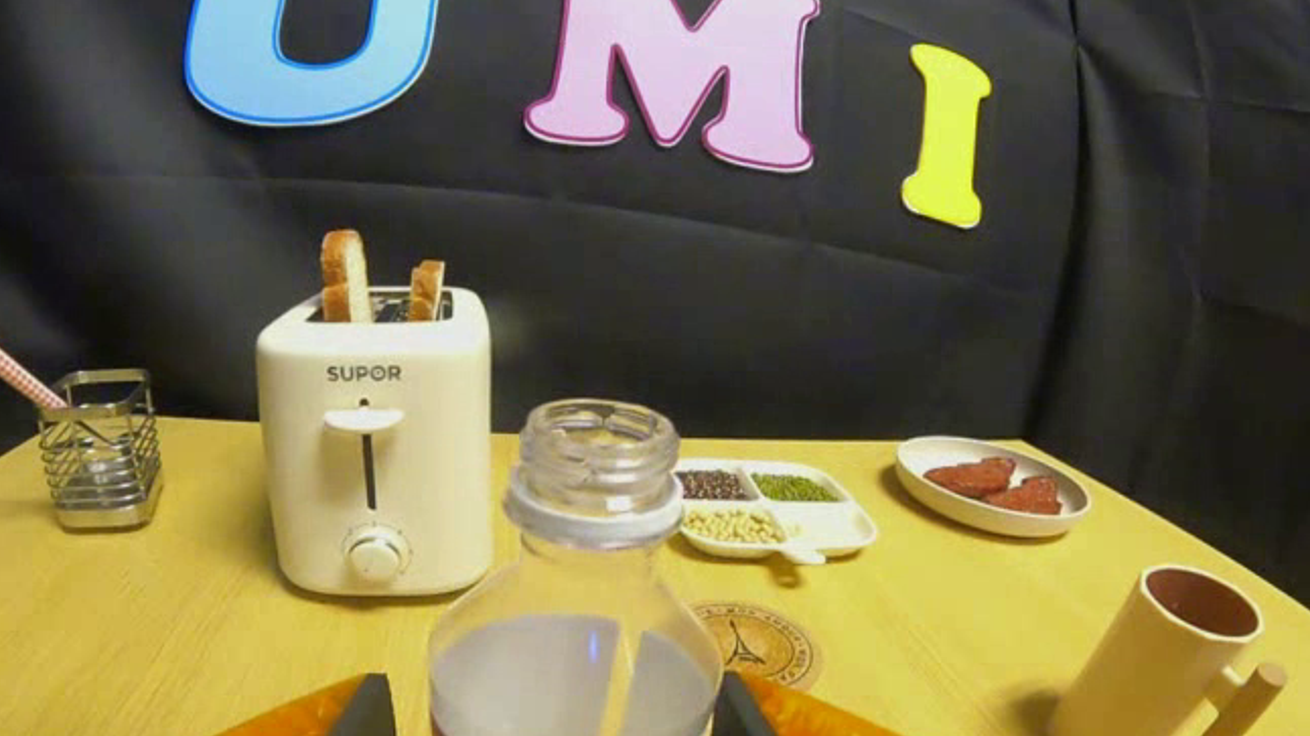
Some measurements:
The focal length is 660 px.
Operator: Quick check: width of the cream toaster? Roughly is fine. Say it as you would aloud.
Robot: eleven centimetres
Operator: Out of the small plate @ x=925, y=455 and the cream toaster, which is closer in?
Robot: the cream toaster
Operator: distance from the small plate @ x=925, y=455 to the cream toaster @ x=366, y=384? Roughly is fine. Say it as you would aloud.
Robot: fifty-seven centimetres
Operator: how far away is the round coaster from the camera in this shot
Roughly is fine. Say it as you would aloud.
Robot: thirty-three centimetres
